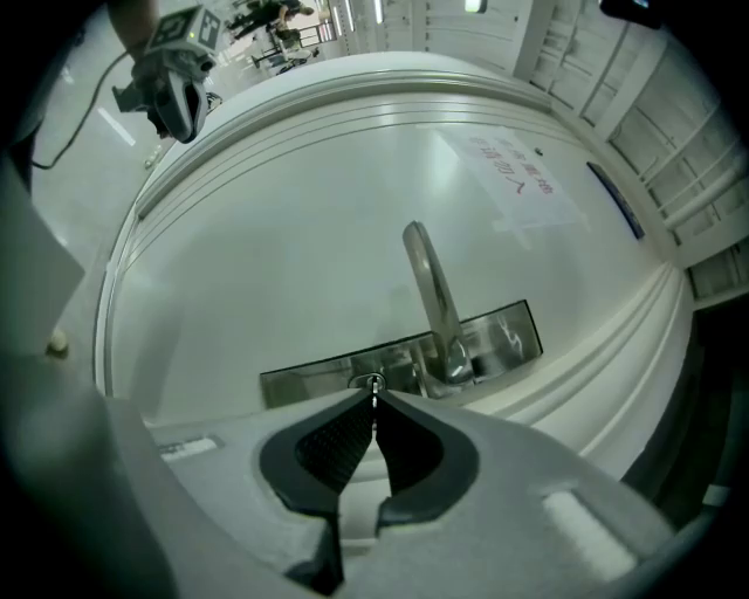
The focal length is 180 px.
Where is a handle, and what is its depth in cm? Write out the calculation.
Location: (431, 294)
Edges: (424, 305), (452, 297)
Span in pixels = sqrt((452 - 424)^2 + (305 - 297)^2) = 29 px
True span ≈ 2.2 cm
Distance = focal length * true span / span in pixels = 180 * 2.2 / 29 = 13.7 cm
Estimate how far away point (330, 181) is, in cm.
25.5
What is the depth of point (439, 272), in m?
0.131
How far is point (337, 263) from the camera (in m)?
0.211
